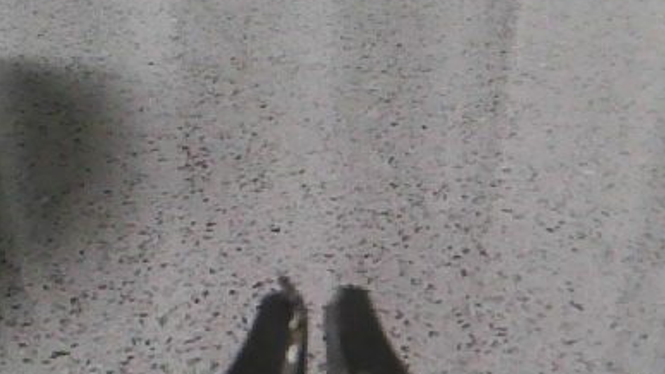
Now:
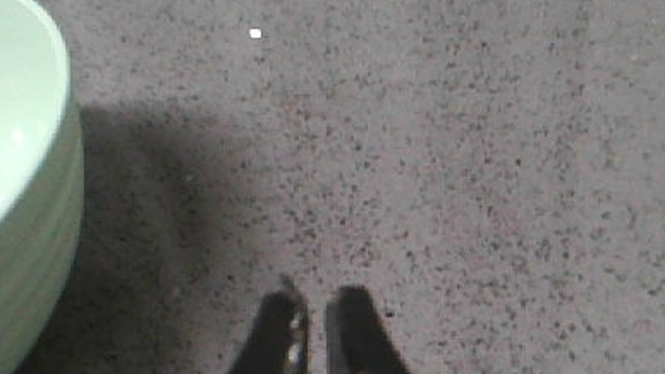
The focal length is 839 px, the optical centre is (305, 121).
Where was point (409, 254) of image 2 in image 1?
[304, 186]
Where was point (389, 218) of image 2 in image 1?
[287, 158]
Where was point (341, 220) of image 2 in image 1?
[236, 156]
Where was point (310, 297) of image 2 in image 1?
[192, 212]
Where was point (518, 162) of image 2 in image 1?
[424, 127]
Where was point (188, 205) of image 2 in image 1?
[74, 134]
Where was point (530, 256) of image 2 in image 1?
[428, 195]
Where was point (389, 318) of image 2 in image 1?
[274, 233]
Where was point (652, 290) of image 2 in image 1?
[549, 228]
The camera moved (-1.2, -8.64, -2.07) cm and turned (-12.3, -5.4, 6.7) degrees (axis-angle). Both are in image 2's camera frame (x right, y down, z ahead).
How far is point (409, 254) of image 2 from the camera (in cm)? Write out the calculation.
Same point in image 1: (304, 186)
Lens distortion: small
Corrected for the turn = (304, 186) rotated by (12.3, 5.4, -6.7) degrees = (381, 0)
Disparity in y = 0 - 254 = -254 px
Pixels from centre = 0 - 121 = -121 px
Depth = (focal length * move down - pixels from centre * move ahead) / disparity = (839 * (-8.64) - (-121) * (-2.07)) / (-254) = (-7248.96 - 250.47) / (-254) = -7499.43 / (-254) = 29.5 cm
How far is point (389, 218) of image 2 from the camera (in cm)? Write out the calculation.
Same point in image 1: (287, 158)
Lens distortion: small
Corrected for the turn = (287, 158) rotated by (12.3, 5.4, -6.7) degrees = (360, -26)
Disparity in y = -26 - 218 = -244 px
Pixels from centre = -26 - 121 = -147 px
Depth = (focal length * move down - pixels from centre * move ahead) / disparity = (839 * (-8.64) - (-147) * (-2.07)) / (-244) = (-7248.96 - 304.29) / (-244) = -7553.25 / (-244) = 31.0 cm
